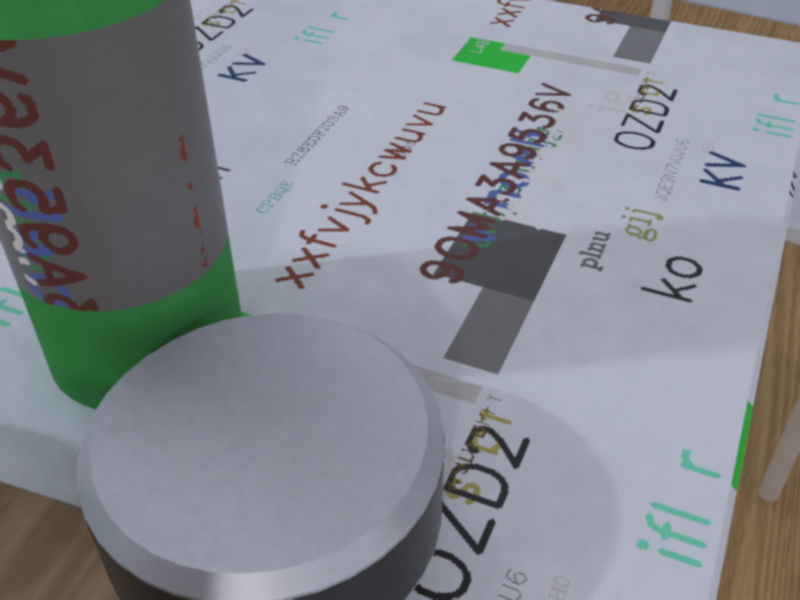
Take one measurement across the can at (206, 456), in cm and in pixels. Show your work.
Real size ≈ 8.3 cm
Opposite edges: (78, 456), (443, 456)
Size in pixels = 443 - 78 = 365 px
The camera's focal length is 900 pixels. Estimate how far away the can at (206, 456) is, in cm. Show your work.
Depth = focal length * real size / size in pixels = 900 * 8.3 / 365 = 20.5 cm
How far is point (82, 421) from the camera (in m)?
0.258
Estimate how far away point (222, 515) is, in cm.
19.0
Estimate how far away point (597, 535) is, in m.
0.229
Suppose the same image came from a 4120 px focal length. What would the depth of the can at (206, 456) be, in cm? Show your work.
Depth = focal length * real size / size in pixels = 4120 * 8.3 / 365 = 93.7 cm
